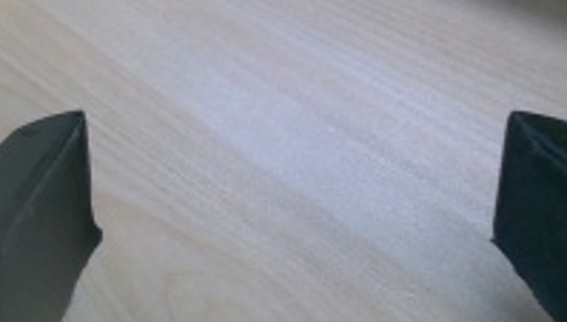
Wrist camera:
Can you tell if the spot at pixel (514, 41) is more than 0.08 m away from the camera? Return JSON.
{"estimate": true}
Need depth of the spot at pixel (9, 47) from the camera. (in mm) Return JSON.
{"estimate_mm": 213}
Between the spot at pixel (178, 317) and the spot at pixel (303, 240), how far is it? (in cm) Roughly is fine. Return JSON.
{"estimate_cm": 4}
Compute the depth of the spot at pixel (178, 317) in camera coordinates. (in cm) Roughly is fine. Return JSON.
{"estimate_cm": 15}
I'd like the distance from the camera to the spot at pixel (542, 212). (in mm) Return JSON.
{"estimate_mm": 87}
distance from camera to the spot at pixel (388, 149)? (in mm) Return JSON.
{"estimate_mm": 148}
